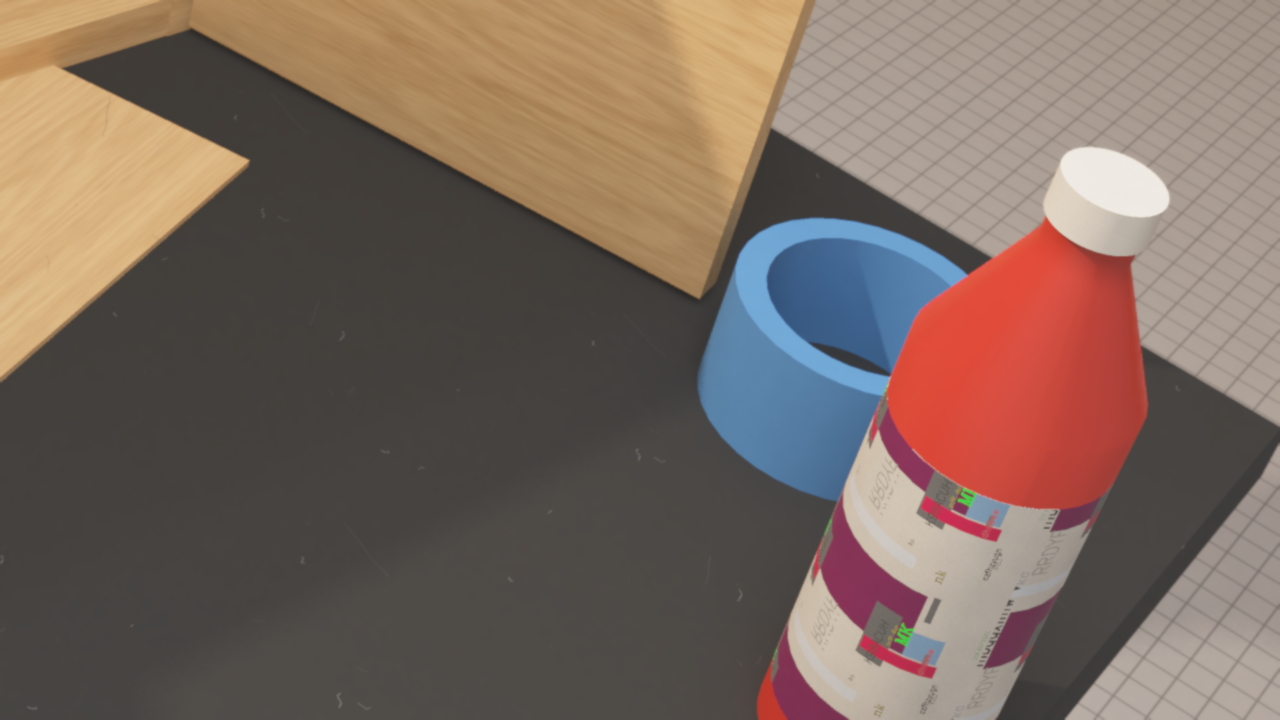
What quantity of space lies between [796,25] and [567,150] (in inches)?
4.34

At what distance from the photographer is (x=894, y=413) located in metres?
0.746

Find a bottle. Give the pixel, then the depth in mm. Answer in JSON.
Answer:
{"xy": [980, 469], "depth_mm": 727}

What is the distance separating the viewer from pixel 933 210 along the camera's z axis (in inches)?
110.14

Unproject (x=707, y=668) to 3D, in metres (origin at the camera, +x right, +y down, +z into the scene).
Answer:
(0.021, 0.096, 0.838)

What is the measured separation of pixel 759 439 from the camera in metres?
0.916

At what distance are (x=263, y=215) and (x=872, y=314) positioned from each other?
0.221m

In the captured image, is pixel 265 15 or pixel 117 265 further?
pixel 265 15

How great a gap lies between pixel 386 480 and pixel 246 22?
0.772ft

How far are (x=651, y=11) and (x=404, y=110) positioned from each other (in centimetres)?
11.8

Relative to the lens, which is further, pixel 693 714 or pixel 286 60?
pixel 286 60

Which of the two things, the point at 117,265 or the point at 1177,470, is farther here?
the point at 1177,470

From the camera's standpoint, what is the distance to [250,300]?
36.18 inches

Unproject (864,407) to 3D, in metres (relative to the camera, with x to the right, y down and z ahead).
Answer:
(0.074, 0.016, 0.893)

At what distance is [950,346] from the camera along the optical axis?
72.7cm

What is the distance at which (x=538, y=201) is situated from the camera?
0.996 metres

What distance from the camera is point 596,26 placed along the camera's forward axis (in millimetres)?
948

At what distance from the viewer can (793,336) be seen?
90.2 centimetres
